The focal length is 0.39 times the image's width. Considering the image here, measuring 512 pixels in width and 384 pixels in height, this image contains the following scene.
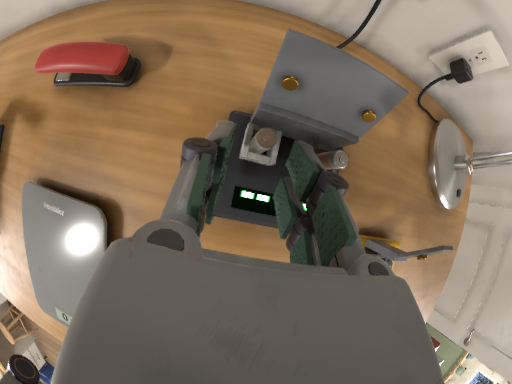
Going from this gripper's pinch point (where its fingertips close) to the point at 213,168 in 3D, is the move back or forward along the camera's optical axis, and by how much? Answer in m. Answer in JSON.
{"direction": "back", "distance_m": 0.039}

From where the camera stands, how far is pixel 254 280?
35 millimetres

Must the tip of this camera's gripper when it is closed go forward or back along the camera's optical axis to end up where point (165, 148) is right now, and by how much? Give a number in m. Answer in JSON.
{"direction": "forward", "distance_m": 0.055}

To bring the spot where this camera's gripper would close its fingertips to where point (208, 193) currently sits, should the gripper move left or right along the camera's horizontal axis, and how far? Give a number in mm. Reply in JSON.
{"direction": "left", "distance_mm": 28}

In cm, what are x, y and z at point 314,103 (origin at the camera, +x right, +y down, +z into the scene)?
(3.7, -5.5, 11.3)

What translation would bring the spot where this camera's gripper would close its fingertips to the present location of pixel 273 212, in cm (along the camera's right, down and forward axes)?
(1.5, 3.0, 5.4)

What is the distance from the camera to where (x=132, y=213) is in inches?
7.23

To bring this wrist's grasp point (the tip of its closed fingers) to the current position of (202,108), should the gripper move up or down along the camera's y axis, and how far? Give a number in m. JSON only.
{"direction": "up", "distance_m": 0.074}

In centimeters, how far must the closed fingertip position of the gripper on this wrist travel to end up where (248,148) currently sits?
3.4

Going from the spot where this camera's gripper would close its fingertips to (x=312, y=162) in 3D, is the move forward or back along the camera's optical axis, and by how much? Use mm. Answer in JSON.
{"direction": "back", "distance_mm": 24}

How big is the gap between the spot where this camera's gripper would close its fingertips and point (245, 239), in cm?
9.7

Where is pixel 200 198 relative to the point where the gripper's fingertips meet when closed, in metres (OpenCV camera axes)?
(-0.016, 0.013, -0.074)

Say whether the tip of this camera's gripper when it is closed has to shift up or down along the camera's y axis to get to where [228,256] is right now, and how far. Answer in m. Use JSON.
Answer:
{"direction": "down", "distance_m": 0.026}

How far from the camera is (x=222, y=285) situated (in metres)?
0.032

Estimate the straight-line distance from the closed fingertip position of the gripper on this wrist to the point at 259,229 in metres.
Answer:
0.092

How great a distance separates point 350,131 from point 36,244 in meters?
0.383

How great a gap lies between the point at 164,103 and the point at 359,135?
0.185 meters

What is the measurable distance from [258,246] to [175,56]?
230mm

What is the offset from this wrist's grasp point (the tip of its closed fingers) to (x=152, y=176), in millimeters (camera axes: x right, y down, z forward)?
(-106, -5, 55)

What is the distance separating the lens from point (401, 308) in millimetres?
34
